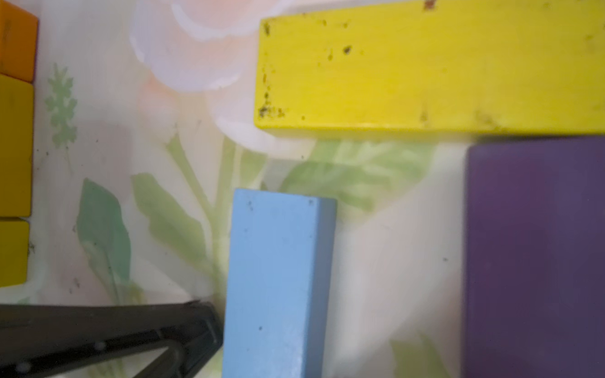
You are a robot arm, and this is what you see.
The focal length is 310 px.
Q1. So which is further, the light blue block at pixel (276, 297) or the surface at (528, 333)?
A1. the light blue block at pixel (276, 297)

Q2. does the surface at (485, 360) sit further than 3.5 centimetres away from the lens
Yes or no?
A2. yes

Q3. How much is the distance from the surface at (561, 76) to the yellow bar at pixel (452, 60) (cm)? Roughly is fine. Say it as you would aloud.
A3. two centimetres

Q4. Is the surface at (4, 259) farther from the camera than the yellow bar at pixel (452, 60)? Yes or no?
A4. yes

